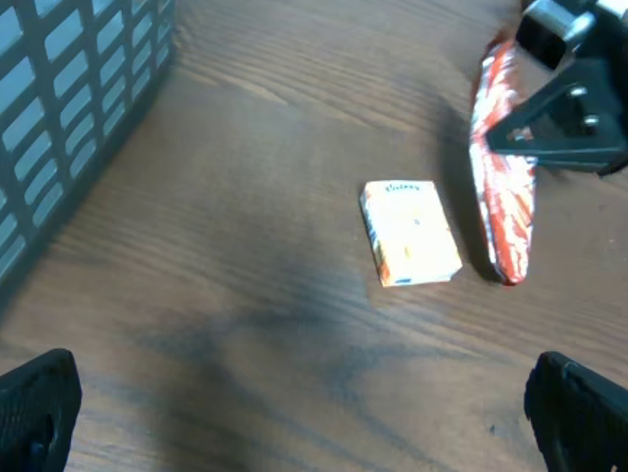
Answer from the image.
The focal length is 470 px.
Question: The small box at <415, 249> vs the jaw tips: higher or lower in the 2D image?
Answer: higher

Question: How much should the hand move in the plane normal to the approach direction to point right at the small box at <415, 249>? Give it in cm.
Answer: 8 cm to the right; 9 cm down

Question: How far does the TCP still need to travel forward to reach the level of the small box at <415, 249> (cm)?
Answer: approx. 20 cm

